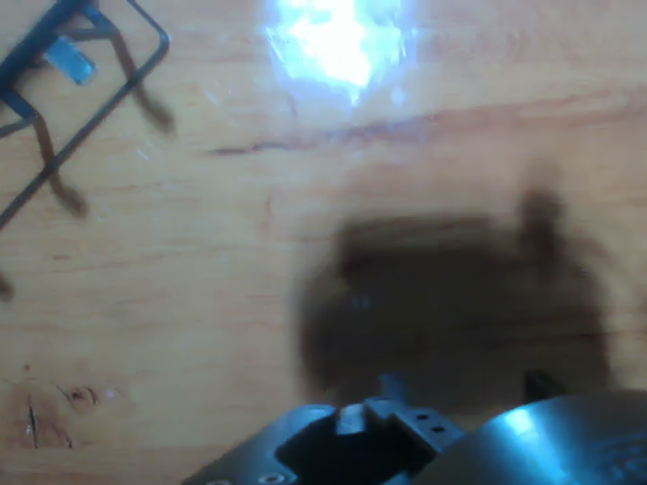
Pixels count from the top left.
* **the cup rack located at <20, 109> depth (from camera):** 409 millimetres
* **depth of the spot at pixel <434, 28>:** 389 millimetres
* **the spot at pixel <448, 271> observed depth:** 420 millimetres
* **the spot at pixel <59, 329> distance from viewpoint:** 440 millimetres
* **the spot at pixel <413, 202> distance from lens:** 411 millimetres
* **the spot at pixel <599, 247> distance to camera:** 412 millimetres
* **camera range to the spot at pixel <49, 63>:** 404 millimetres
